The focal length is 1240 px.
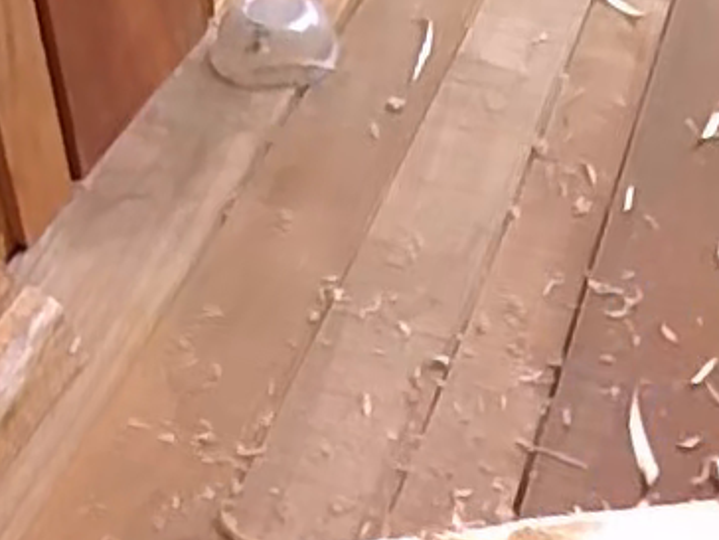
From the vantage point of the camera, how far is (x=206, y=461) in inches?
28.26

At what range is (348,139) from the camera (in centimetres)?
90.8

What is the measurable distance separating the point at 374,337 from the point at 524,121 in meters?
0.24

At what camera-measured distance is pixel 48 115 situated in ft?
2.64

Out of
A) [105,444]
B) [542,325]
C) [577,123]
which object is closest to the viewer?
[105,444]

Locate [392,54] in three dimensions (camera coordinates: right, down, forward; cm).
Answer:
(2.5, -16.9, 98.4)

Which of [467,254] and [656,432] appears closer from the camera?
[656,432]

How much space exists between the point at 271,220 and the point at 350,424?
0.580ft

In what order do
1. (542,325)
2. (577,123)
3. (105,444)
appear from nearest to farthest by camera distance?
(105,444)
(542,325)
(577,123)

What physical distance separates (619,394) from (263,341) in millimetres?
219

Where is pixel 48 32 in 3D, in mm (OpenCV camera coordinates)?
(-198, -151, 787)

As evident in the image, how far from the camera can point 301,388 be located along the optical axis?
29.69 inches

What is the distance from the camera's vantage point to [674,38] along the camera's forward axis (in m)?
1.01

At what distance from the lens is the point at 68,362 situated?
0.73 meters

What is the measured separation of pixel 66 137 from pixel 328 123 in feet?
0.64

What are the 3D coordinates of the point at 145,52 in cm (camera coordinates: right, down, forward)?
(-15.9, -16.0, 91.8)

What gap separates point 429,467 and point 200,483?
0.436 ft

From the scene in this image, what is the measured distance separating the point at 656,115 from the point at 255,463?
16.56 inches

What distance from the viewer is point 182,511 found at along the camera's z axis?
699mm

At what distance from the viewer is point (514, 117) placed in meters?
0.93

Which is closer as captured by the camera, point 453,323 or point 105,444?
point 105,444

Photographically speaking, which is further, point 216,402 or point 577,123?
point 577,123

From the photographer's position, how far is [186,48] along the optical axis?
97.7 cm
